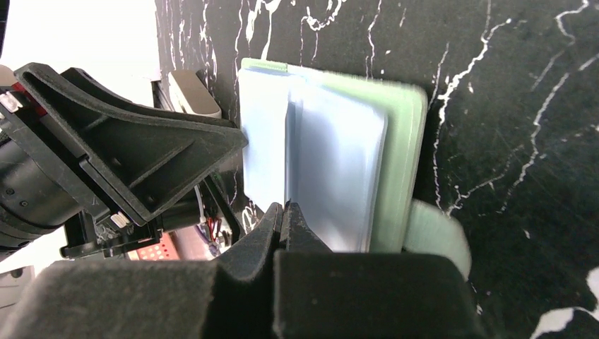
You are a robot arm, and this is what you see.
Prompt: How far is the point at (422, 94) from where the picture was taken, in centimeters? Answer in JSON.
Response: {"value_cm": 10.6}

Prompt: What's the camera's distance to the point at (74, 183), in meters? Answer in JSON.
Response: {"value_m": 0.169}

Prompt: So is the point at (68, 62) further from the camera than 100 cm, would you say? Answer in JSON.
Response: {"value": false}

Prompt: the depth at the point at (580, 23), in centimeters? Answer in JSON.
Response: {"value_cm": 7.1}

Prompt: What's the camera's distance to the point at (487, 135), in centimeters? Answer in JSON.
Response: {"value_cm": 9.3}

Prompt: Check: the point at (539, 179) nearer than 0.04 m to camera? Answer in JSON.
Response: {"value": false}

